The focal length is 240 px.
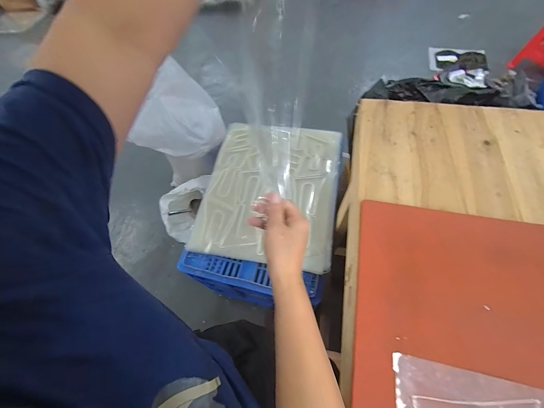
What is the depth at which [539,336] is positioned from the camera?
361 millimetres

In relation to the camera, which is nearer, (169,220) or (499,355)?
(499,355)

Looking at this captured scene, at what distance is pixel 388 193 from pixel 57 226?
0.531 m

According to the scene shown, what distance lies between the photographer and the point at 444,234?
0.442 metres

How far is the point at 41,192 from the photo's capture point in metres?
0.171

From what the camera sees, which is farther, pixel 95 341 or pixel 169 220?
pixel 169 220

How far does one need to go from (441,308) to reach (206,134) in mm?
1003

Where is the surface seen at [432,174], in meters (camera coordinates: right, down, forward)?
(0.360, -0.066, 0.535)

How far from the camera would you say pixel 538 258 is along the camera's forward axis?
0.396 meters

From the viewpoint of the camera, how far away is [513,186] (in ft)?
1.629

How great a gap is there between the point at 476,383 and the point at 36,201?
55.9cm

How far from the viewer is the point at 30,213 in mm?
164

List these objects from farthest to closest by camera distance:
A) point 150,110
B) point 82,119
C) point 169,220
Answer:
point 169,220
point 150,110
point 82,119

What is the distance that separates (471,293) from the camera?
0.401 m

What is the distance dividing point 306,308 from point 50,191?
25.0 cm

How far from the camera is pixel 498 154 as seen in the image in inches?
21.35

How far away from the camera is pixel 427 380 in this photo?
13.92 inches

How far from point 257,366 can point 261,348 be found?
1.15 inches

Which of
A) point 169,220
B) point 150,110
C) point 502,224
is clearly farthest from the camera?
point 169,220

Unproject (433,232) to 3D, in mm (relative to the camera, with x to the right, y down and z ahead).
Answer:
(304, 55, 450)

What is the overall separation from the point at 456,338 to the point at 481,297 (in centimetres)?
8.1

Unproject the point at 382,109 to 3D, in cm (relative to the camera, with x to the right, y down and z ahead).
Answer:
(29.4, -25.1, 63.6)

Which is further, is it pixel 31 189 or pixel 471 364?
pixel 471 364
